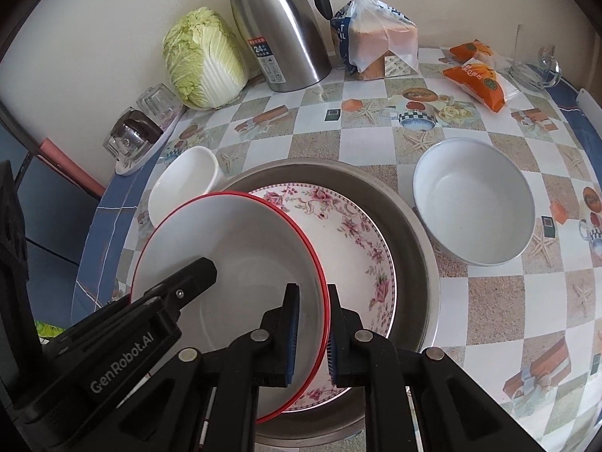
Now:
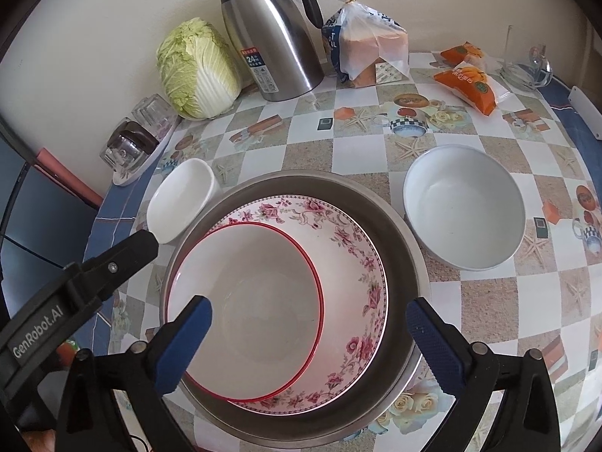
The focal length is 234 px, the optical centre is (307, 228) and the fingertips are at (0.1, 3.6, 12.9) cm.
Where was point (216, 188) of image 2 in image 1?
[219, 176]
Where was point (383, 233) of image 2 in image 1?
[392, 225]
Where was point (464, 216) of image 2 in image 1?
[474, 211]
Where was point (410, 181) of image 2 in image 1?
[420, 173]
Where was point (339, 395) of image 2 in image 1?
[342, 393]
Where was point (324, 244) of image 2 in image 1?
[330, 235]
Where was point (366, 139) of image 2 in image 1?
[374, 131]
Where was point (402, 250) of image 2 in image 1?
[412, 242]
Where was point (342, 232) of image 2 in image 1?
[349, 222]
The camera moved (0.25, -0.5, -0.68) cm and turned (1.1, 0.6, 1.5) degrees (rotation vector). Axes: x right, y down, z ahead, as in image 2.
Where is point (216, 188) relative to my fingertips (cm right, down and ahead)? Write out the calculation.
Match in image 1: (219, 176)
Lens distortion: small
With the camera's turn undone = (219, 176) rotated by (-1.1, -0.6, -1.5) degrees = (215, 183)
Disparity in y = 183 - 188 = -5 px, too small to triangulate
Estimated depth ≈ 24.1 cm
Right of the camera ≈ -10.0 cm
Down from the camera ≈ -4.4 cm
From the fingertips = (right, down, depth) - fingertips = (-10.0, -4.4, 24.1) - (0.1, 3.6, 12.9) = (-10.1, -8.0, 11.2) cm
Between the fingers? no
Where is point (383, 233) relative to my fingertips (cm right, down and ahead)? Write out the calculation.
Match in image 1: (392, 225)
Lens distortion: small
With the camera's turn undone = (392, 225) rotated by (-1.1, -0.6, -1.5) degrees = (389, 227)
Disparity in x = 389 - 383 = 6 px, too small to triangulate
Estimated depth ≈ 16.8 cm
Right of the camera ≈ 5.7 cm
Down from the camera ≈ 0.3 cm
From the fingertips = (right, down, depth) - fingertips = (5.7, 0.3, 16.8) - (0.1, 3.6, 12.9) = (5.6, -3.3, 3.9) cm
Between the fingers? no
